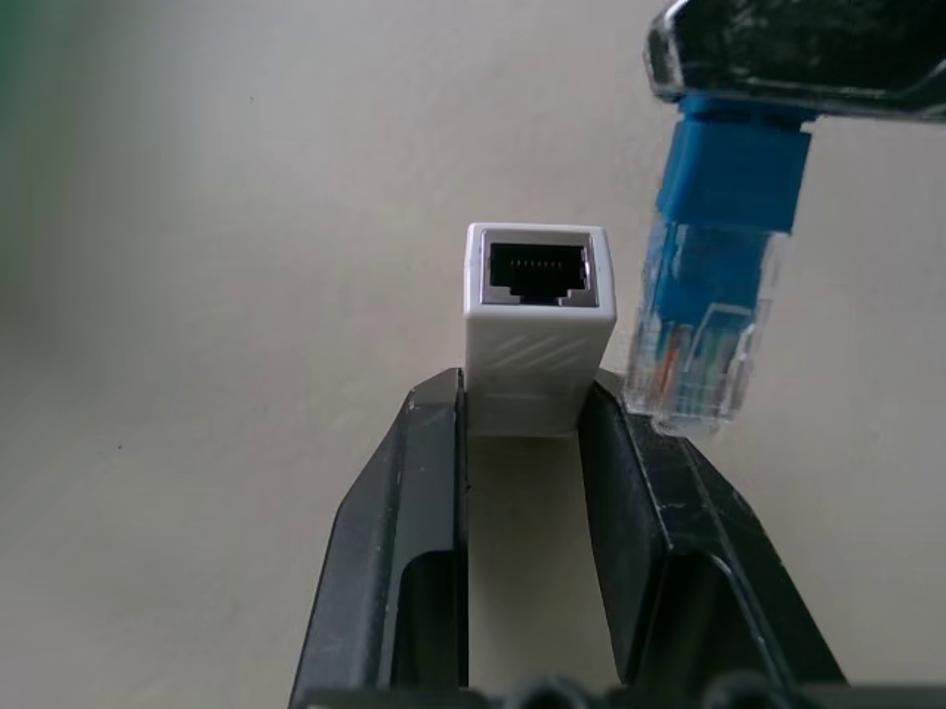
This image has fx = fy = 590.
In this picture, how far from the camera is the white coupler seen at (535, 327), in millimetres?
78 mm
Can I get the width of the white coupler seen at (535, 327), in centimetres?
1.9 cm
